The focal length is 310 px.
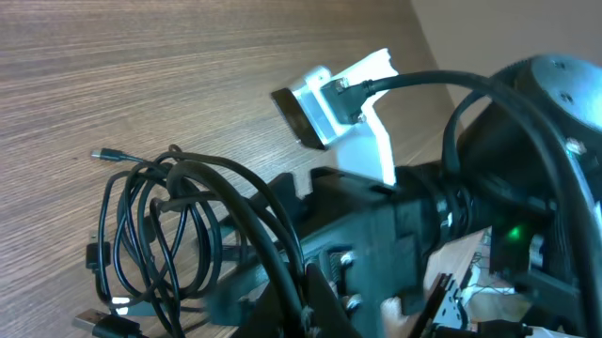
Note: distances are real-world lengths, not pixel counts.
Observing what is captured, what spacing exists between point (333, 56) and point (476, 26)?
43.4cm

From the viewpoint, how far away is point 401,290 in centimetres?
14.1

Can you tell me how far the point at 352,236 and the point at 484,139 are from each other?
0.093 metres

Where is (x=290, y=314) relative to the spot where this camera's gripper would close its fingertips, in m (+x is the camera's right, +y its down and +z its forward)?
(-0.002, -0.002, -0.029)

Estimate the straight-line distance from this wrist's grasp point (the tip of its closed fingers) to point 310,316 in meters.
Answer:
0.033

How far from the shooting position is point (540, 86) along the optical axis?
138mm

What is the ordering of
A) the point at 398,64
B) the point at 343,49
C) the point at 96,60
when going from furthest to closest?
the point at 398,64, the point at 343,49, the point at 96,60

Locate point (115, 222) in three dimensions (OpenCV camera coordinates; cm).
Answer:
(-16.2, 4.6, 26.3)

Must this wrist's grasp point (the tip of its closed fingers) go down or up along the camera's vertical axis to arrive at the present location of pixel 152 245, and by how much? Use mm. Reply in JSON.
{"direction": "down", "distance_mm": 36}

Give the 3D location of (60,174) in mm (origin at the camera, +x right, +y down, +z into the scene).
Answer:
(-197, 4, 246)

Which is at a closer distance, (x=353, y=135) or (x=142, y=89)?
(x=353, y=135)

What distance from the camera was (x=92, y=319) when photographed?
9.33 inches

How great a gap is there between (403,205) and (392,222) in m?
0.014

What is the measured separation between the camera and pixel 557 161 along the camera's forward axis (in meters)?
0.120

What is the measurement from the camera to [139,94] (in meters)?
0.301

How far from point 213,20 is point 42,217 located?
28.2cm

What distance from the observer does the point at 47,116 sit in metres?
0.250

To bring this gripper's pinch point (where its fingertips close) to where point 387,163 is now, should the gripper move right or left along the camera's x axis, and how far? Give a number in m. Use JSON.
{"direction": "right", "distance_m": 0.049}

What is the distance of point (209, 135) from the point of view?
33.9 cm

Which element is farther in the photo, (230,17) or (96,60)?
(230,17)

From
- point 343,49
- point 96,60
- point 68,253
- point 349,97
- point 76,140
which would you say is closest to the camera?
point 349,97

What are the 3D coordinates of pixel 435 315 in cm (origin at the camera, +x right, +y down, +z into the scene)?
(22.1, 24.1, 49.8)

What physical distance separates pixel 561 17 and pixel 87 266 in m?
0.880

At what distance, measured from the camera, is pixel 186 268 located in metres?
0.293

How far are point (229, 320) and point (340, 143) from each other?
0.337ft

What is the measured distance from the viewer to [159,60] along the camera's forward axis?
32.1cm

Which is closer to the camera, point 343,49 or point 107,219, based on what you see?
point 107,219
